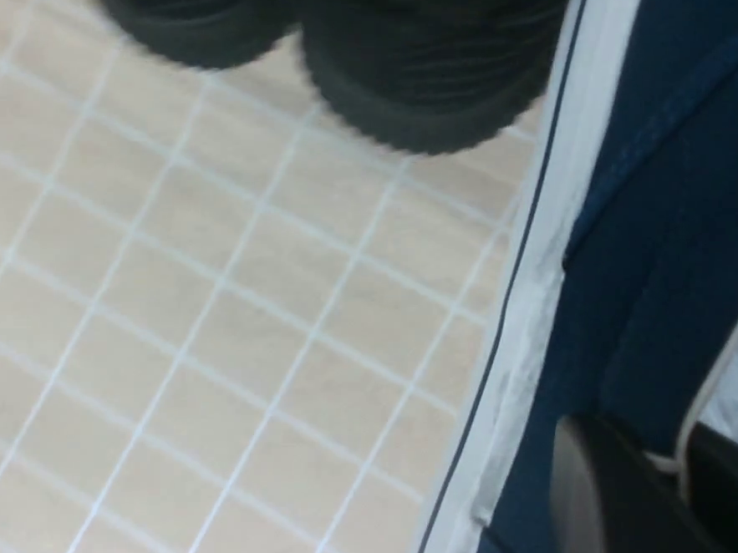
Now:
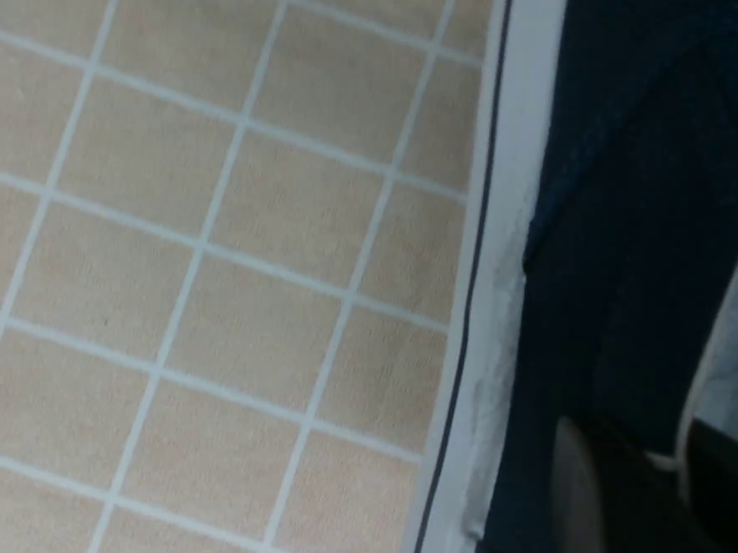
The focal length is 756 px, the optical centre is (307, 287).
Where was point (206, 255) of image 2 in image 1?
[271, 420]
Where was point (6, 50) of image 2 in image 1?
[170, 259]
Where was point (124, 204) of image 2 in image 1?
[225, 375]
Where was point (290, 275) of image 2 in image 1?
[325, 445]
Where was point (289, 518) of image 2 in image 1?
out of view
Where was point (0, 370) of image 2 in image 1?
[129, 468]
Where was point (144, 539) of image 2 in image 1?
out of view
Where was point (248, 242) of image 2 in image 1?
[301, 417]
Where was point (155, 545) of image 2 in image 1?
out of view
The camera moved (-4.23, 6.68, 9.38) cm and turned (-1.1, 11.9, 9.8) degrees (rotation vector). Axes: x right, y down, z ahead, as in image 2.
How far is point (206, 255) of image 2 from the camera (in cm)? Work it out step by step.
Same point in image 1: (271, 420)
Lens distortion: small
With the camera's turn undone = (271, 420) rotated by (1.1, -11.9, -9.8) degrees = (134, 427)
Shift in y = 427 - 255 = 172 px
Pixels from centre = 427 - 287 = 140 px
Depth = (focal length * move down - pixels from centre * move ahead) / shift = (756 * 6.68 - 140 * 9.38) / 172 = (5050.08 - 1313.2) / 172 = 3736.88 / 172 = 21.7 cm
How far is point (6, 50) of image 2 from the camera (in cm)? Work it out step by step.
Same point in image 1: (170, 259)
Lens distortion: small
With the camera's turn undone = (170, 259) rotated by (1.1, -11.9, -9.8) degrees = (-5, 282)
Shift in y = 282 - 50 = 232 px
Pixels from centre = 282 - 287 = -5 px
Depth = (focal length * move down - pixels from centre * move ahead) / shift = (756 * 6.68 - (-5) * 9.38) / 232 = (5050.08 - (-46.9)) / 232 = 5096.98 / 232 = 22.0 cm
